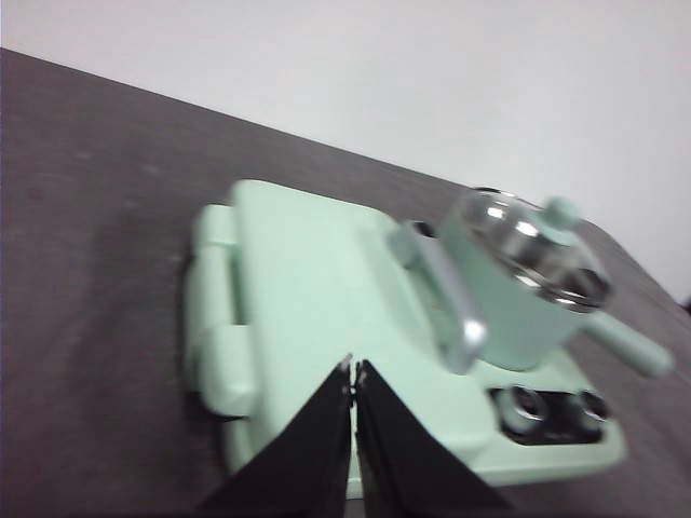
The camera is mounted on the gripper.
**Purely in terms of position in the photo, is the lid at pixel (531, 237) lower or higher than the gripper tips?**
higher

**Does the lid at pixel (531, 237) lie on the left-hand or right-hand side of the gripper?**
right

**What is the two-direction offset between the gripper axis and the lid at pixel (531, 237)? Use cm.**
right by 15.2, then down by 6.0

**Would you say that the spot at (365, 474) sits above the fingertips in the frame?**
no

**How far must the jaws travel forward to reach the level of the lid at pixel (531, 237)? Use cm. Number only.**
29.8

